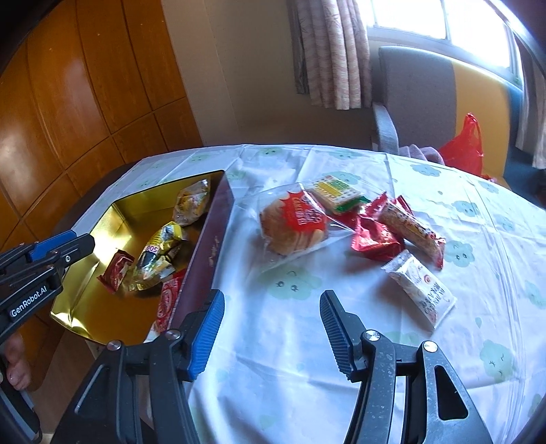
What distance is point 305,281 from the camera at?
A: 0.216 m B: 0.103 m C: 0.049 m D: 0.023 m
A: 0.216 m
If I'm looking through this camera, how far away is point 279,139?
A: 0.658 m B: 0.307 m C: 3.015 m D: 1.409 m
D: 1.409 m
Need depth of point 321,172 from the camera.
A: 0.359 m B: 2.724 m C: 0.705 m D: 1.386 m
A: 0.359 m
dist point 372,223 to point 135,172?
A: 0.409 m B: 0.742 m
B: 0.742 m
please estimate depth for point 135,172
A: 0.318 m B: 0.605 m C: 0.168 m D: 1.151 m
B: 0.605 m
